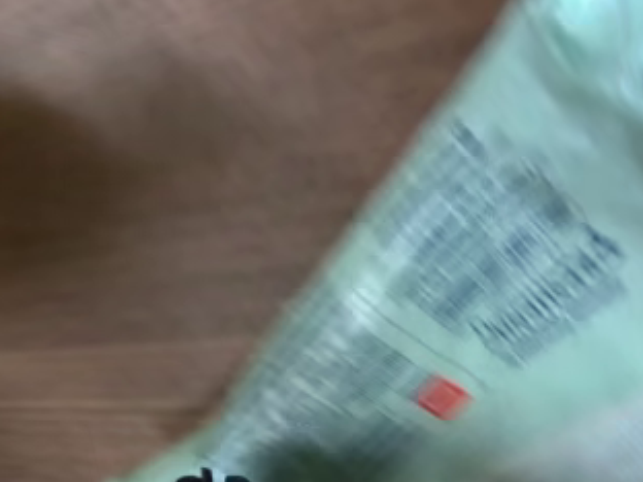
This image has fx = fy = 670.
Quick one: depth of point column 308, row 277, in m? It's roughly 0.117 meters from the lens.
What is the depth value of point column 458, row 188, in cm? Depth: 10.1 centimeters.
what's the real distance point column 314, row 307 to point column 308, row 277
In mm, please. My estimate is 6 millimeters.
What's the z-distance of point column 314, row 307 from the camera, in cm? The depth is 11.6 centimeters.
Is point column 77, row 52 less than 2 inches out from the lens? no
